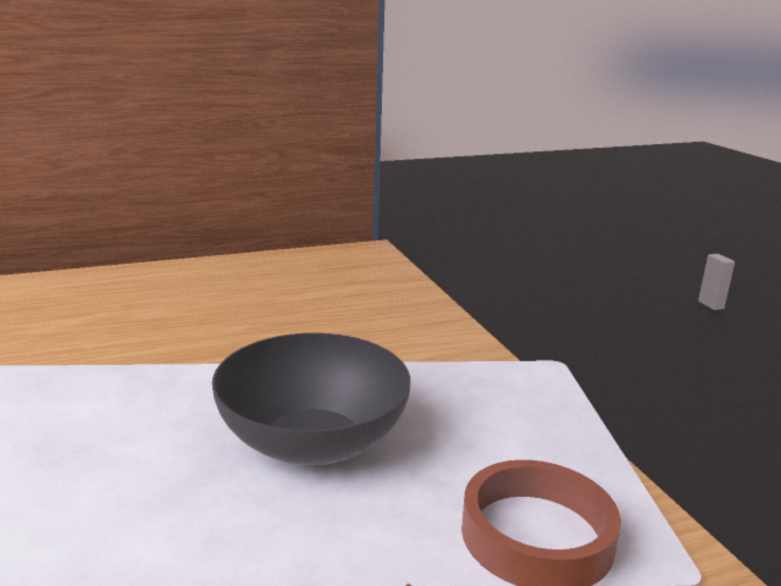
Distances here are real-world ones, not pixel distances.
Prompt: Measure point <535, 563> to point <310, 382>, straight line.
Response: 241 millimeters

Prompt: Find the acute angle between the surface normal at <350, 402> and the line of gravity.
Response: 39 degrees

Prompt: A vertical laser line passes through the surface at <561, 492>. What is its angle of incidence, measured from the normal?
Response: 90 degrees

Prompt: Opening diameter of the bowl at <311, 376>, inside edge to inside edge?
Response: 138 millimeters

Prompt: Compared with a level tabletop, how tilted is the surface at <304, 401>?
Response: 36 degrees

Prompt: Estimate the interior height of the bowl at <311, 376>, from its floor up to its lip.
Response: 50 millimeters

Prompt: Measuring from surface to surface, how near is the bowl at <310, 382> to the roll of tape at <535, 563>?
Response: 64 millimeters

